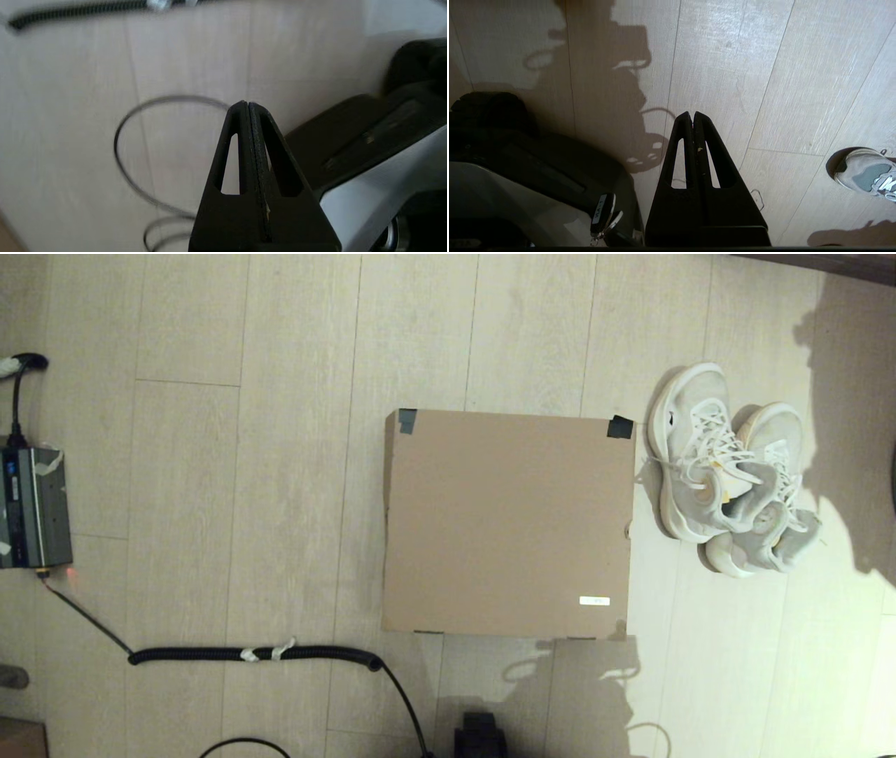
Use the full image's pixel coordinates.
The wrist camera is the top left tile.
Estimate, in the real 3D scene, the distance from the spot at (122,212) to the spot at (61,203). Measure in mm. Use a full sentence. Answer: The Euclidean distance from the spot at (122,212) to the spot at (61,203) measures 146 millimetres.
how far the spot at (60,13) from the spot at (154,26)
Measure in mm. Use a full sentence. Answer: A string stretched from the spot at (60,13) to the spot at (154,26) would measure 145 millimetres.
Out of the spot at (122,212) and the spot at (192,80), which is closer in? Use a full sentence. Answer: In the comparison between the spot at (122,212) and the spot at (192,80), the closer to the camera is the spot at (192,80).
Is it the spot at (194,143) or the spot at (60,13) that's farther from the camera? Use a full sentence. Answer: Of the spot at (194,143) and the spot at (60,13), the one with the larger depth is the spot at (194,143).
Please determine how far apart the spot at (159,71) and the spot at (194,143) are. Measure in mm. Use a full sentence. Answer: The distance separating the spot at (159,71) and the spot at (194,143) is roughly 164 millimetres.
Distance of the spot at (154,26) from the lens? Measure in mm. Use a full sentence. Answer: As far as I can tell, the spot at (154,26) is 446 millimetres from the camera.
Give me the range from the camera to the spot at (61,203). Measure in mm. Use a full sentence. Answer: Measured from the camera, the spot at (61,203) is 655 millimetres away.
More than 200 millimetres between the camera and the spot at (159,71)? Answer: Yes
